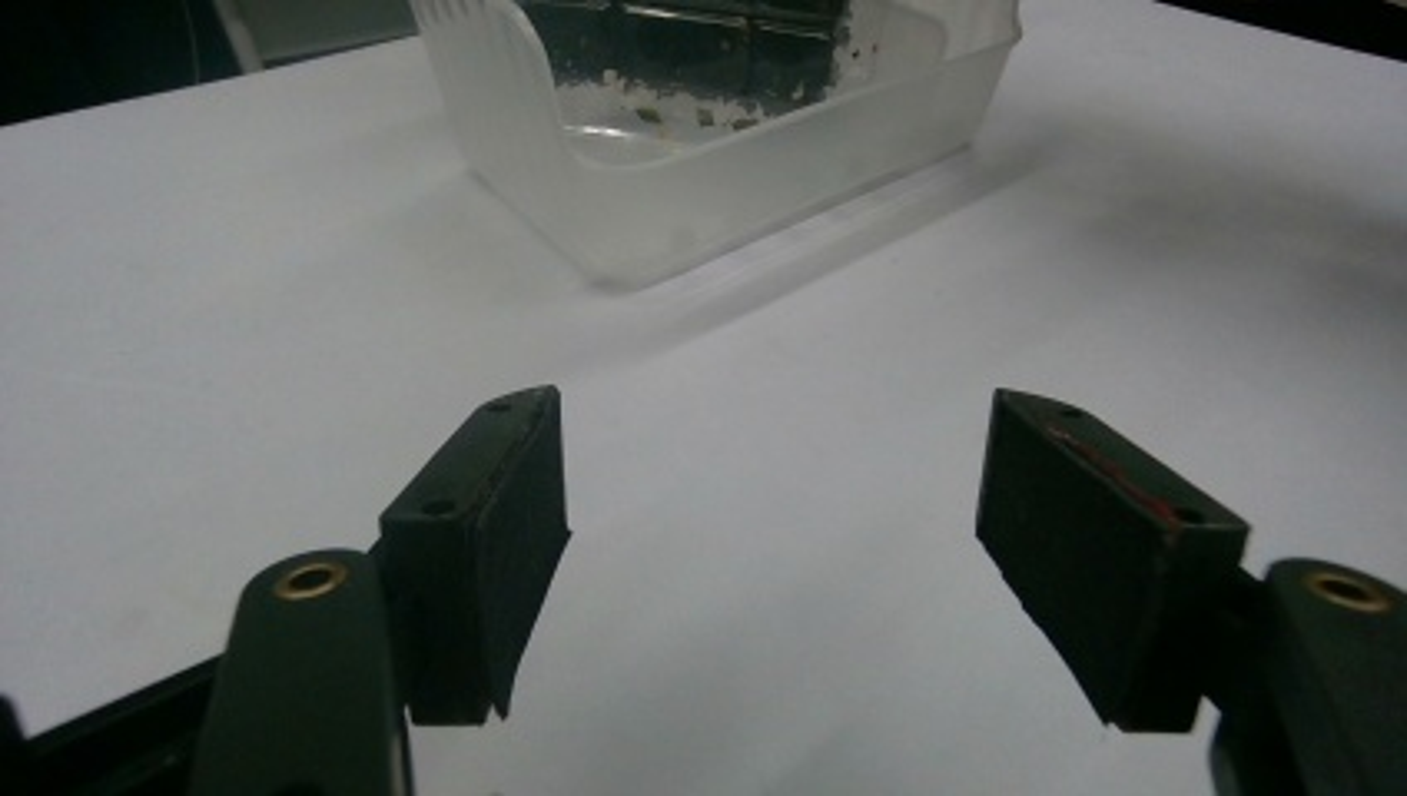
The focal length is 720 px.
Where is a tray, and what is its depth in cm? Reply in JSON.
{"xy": [665, 184], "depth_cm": 23.0}
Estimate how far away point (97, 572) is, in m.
0.18
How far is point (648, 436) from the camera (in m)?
0.21
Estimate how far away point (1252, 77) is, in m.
0.42
